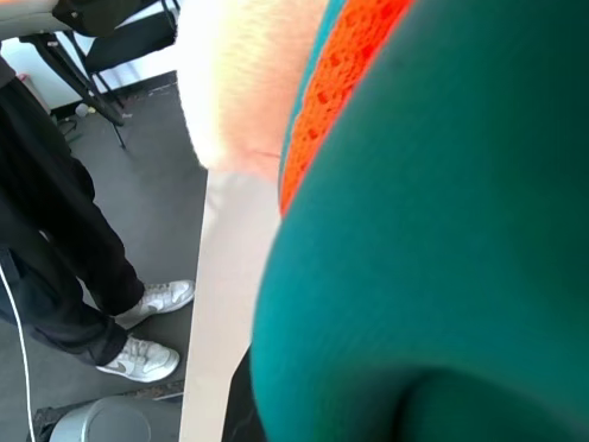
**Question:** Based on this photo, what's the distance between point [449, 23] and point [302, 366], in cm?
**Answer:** ~4.6cm

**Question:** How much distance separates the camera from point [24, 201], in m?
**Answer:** ~0.972m

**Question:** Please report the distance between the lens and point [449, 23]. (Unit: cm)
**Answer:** ~5.8cm

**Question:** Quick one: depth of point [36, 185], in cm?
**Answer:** ~98.0cm

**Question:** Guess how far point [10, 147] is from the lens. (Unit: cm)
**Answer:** ~91.1cm

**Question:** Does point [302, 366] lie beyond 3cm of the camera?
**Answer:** yes

